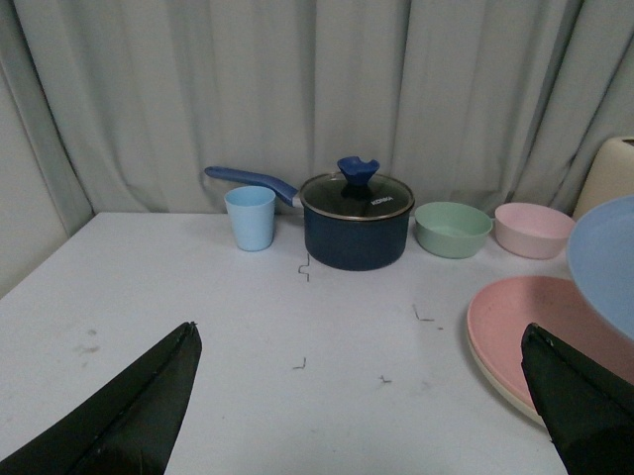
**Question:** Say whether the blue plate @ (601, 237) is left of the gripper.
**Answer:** no

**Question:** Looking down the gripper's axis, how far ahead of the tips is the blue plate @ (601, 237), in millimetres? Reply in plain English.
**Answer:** That'd be 281 mm.

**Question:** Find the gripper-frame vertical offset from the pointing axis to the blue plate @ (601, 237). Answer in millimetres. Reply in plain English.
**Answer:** It's 131 mm down.

